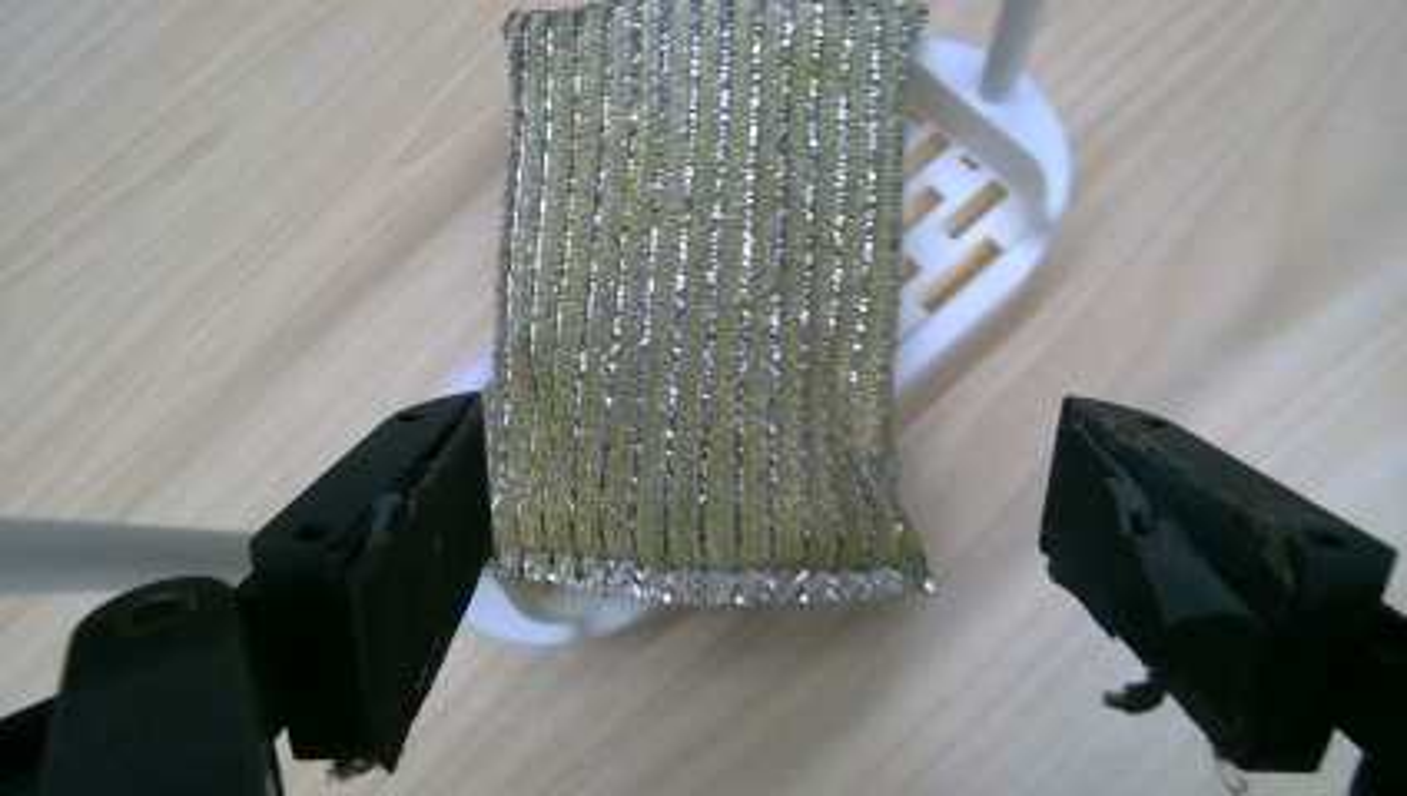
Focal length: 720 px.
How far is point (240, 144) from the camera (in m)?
0.221
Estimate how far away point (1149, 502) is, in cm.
7.8
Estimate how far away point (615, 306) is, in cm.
15.2
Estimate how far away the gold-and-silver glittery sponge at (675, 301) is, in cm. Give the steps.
Physical span ≈ 8.5 cm
Edge pixels: (499, 301), (897, 301)
Span in the image = 897 - 499 = 398 px
Depth = focal length · physical span / span in the image = 720 · 8.5 / 398 = 15.4 cm
